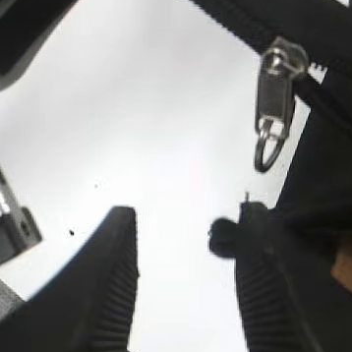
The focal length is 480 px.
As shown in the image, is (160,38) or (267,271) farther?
(160,38)

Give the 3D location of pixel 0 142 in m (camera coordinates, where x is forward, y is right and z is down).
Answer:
(0.394, -0.141, -0.028)

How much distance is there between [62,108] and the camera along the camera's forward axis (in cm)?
36.8

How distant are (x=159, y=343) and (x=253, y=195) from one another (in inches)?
4.89

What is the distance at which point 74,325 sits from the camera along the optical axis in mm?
73

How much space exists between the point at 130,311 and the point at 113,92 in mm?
255

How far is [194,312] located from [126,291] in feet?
0.778

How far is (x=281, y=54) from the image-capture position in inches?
4.36

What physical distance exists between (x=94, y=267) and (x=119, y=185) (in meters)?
0.263

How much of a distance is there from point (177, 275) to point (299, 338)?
0.272 metres

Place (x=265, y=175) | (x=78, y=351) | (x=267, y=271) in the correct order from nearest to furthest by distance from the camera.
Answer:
(x=78, y=351)
(x=267, y=271)
(x=265, y=175)

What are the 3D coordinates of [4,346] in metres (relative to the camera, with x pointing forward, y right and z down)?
(0.068, -0.023, 0.023)

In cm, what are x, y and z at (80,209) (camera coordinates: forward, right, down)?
(36.5, -7.1, 2.5)

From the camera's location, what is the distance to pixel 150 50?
33.5 centimetres

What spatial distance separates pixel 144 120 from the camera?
13.38 inches

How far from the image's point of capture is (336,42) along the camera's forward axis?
0.111 m

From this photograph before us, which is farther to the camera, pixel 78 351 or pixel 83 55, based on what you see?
pixel 83 55

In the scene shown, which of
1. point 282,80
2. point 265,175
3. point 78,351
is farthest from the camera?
point 265,175

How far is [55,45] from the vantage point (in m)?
0.367

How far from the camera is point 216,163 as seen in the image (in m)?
0.319

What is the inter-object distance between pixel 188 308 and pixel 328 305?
26.7cm

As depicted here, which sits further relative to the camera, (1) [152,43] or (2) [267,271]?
(1) [152,43]

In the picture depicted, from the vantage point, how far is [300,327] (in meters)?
0.071
